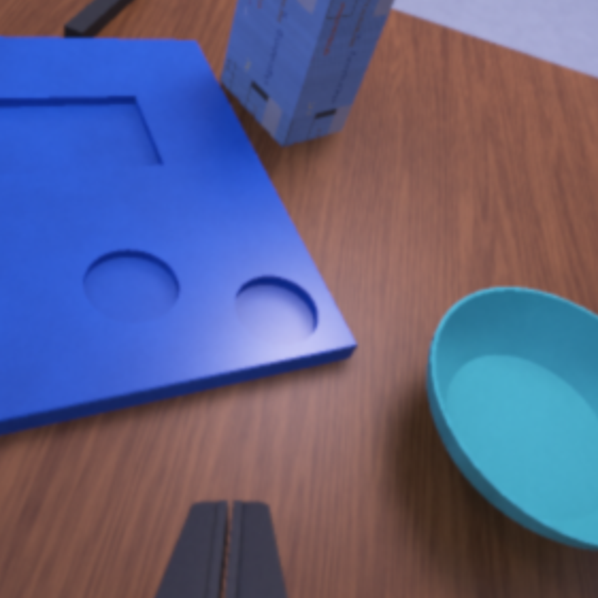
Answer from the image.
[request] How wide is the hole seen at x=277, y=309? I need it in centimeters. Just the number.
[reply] 3
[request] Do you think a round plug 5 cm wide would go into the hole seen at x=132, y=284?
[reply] no
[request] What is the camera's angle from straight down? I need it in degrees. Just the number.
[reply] 42
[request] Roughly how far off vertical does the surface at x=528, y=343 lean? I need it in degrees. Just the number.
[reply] 47
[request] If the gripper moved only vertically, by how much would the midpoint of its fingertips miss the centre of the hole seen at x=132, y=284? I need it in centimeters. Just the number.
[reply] 9
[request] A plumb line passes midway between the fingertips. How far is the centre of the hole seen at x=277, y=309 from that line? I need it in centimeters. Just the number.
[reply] 9
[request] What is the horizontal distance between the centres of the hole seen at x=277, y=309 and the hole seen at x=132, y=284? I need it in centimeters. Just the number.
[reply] 5
